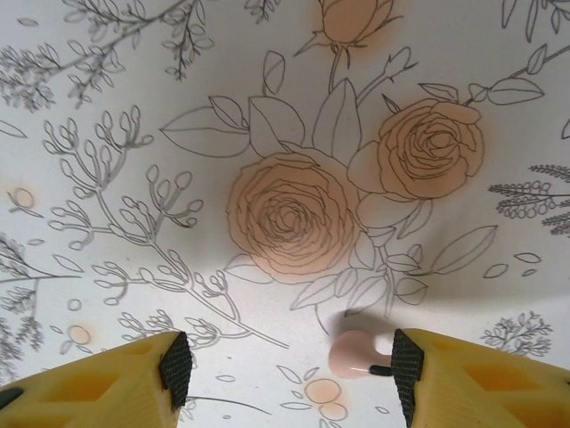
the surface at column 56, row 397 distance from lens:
6.2 cm
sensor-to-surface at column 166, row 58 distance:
9.2 cm
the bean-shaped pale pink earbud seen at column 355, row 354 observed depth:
10.8 cm
